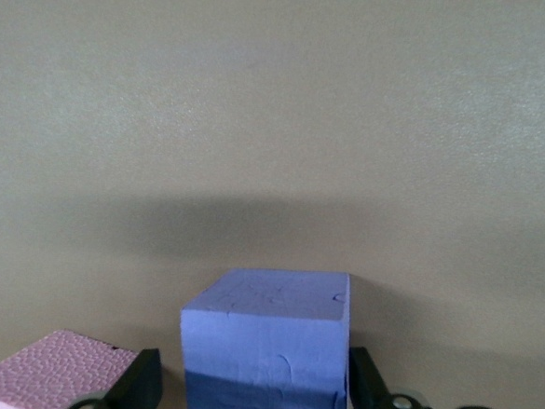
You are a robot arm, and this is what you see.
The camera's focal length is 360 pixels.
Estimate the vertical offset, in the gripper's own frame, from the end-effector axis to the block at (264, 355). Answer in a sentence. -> Looking through the wrist camera, the vertical separation between the gripper's forward line and the block at (264, 355) is 0.7 inches up.
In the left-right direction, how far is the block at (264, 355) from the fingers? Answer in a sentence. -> The off-center distance of the block at (264, 355) from the gripper centerline is 0.2 inches to the right.
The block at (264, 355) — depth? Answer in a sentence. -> The z-distance from the camera to the block at (264, 355) is 5.0 inches.
